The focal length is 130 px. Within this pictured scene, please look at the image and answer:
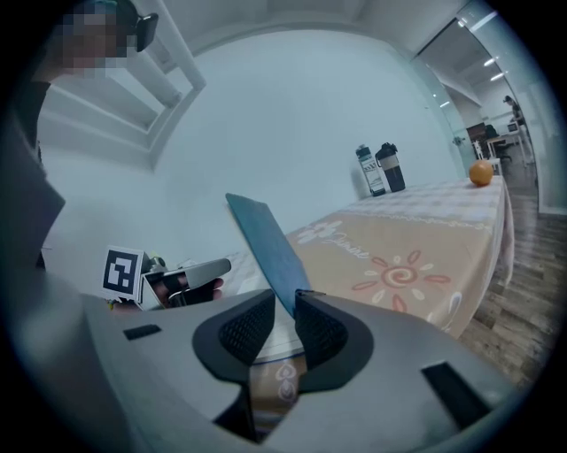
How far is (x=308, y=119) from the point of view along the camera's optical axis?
0.623 metres

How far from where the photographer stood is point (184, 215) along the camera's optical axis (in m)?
0.636

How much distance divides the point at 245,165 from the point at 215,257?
0.508m

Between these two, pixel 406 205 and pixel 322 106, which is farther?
pixel 322 106

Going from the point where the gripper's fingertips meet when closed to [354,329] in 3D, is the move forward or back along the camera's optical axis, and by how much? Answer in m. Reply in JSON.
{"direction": "back", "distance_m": 0.059}

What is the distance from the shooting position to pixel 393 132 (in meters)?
0.656

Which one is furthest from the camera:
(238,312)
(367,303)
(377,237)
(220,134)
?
(220,134)

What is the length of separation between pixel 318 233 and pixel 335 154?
0.479 metres

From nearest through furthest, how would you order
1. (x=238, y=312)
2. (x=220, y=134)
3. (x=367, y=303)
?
(x=238, y=312) → (x=367, y=303) → (x=220, y=134)

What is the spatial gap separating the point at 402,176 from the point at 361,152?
22.3cm

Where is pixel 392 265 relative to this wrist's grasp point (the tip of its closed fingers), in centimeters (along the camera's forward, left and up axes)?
(4.4, -15.8, -0.6)

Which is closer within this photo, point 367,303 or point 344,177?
point 367,303

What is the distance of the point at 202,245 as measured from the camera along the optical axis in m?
0.656

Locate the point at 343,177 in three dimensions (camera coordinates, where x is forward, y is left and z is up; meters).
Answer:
(0.664, -0.318, 0.251)

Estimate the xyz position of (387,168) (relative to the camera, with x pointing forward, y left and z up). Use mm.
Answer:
(481, -459, 246)

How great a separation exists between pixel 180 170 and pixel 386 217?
3.147 feet

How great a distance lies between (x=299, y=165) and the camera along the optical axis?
644 millimetres

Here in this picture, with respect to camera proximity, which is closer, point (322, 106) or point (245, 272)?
point (245, 272)

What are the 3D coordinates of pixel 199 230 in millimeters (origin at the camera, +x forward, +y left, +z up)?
(649, 456, -36)

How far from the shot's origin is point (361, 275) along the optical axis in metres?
0.169

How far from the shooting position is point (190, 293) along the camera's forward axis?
0.177 metres

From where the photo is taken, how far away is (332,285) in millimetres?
180

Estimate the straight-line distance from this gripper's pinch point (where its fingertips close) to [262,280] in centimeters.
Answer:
21.8

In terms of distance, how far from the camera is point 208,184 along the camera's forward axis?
62.8cm

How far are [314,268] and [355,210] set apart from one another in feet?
1.284

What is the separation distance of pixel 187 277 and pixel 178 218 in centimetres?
66.8

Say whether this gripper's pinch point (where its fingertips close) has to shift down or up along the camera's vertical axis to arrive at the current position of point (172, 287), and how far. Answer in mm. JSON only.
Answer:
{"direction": "down", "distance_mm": 38}
